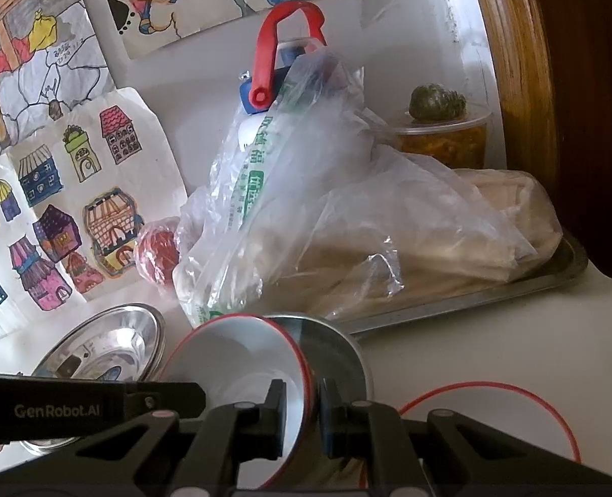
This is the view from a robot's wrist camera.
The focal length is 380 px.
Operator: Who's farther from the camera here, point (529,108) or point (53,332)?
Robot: Point (53,332).
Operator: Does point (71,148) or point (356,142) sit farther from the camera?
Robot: Point (71,148).
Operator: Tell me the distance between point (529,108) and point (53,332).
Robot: Approximately 60.9 centimeters.
